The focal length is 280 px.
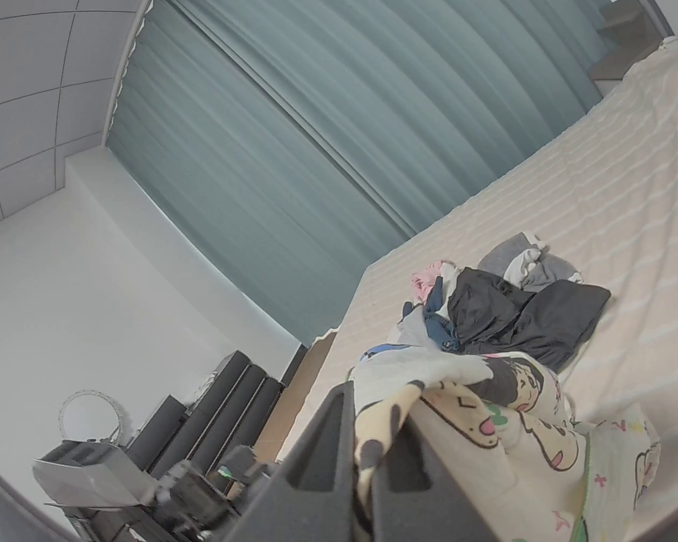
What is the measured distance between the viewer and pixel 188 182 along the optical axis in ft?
6.804

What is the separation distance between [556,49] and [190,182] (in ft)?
8.552

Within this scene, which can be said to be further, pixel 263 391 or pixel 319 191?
pixel 263 391

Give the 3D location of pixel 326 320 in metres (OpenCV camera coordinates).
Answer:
(-0.109, 0.446, 2.511)

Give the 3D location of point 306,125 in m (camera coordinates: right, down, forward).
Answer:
(-0.196, -0.845, 1.497)

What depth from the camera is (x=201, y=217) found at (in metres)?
2.238

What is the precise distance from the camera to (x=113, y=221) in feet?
6.583

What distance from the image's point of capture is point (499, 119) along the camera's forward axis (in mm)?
1172

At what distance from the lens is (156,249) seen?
7.205 ft

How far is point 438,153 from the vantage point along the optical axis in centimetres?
138.2

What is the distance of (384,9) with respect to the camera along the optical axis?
1021 mm

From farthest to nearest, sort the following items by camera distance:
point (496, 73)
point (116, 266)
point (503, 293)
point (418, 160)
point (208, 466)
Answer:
point (116, 266) → point (208, 466) → point (418, 160) → point (496, 73) → point (503, 293)

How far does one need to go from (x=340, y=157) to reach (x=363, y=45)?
24.92 inches

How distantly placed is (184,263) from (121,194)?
0.902 metres

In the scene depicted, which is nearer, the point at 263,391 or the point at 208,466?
the point at 208,466

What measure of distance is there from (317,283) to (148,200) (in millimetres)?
1797

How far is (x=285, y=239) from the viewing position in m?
2.104

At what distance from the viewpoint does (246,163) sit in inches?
71.25

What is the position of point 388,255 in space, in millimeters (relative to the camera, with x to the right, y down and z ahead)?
(276, -84, 1529)

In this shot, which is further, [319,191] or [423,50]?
[319,191]

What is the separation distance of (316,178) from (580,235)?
148.8 cm

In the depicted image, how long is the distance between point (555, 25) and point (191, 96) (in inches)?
89.39

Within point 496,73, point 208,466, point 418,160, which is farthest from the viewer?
point 208,466
